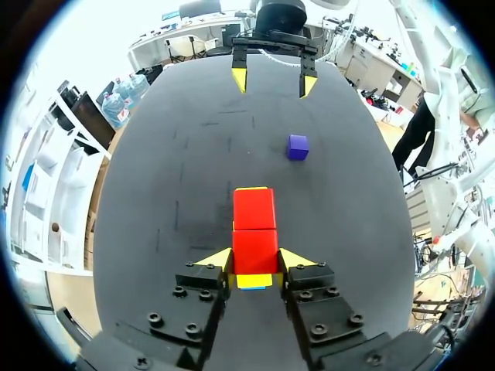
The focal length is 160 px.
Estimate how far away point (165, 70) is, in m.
0.437
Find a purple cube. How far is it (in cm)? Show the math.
Pixel: (298, 146)
Opposite edges: (298, 135), (298, 160)
Size in the image = 160 - 135 = 25 px
Real size: about 4.2 cm
Depth = focal length * real size / size in the image = 160 * 4.2 / 25 = 26.9 cm
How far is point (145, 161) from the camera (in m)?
0.270
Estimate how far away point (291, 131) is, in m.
0.301
